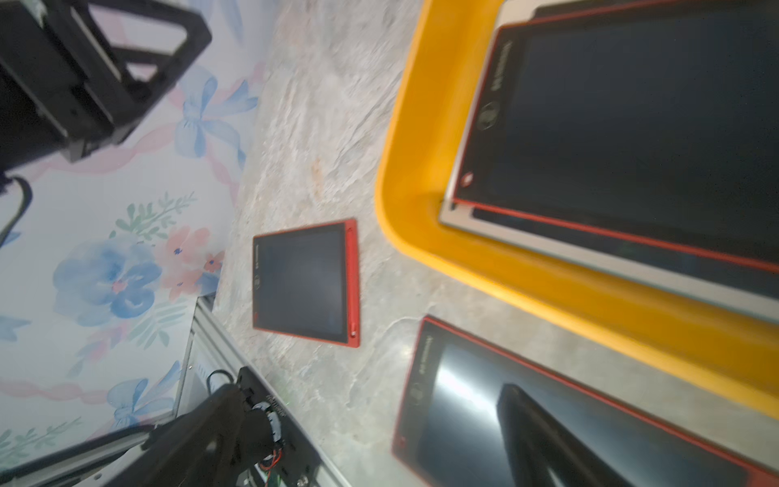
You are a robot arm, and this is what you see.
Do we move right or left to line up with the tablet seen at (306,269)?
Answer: left
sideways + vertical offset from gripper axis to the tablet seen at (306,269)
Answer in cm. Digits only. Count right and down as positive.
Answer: -10, 11
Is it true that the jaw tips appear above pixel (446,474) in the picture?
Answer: yes
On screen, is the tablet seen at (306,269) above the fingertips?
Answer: yes
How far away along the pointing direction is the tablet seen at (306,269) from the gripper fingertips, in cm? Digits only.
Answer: 26
